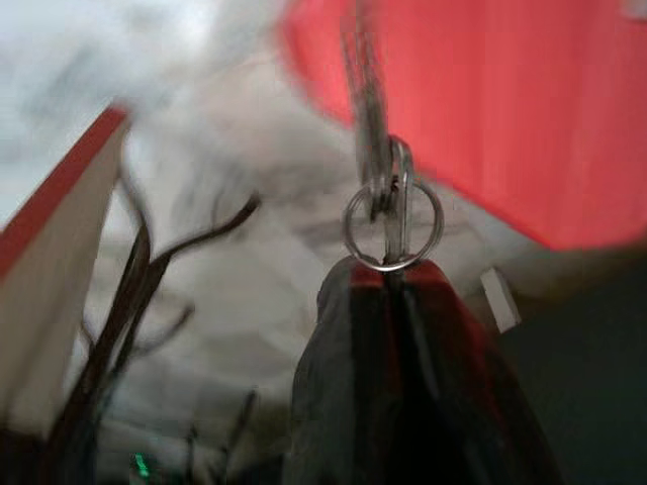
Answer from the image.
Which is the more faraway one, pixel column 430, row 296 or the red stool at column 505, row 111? I'd go with the red stool at column 505, row 111.
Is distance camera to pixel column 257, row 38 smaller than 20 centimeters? nope
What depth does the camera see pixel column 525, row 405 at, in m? About 0.064 meters from the camera.
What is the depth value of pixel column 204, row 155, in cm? 73.7 centimeters from the camera.
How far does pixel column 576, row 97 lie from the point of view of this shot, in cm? That's 21.5 centimeters.
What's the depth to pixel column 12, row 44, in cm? I'd estimate 59.6 centimeters.
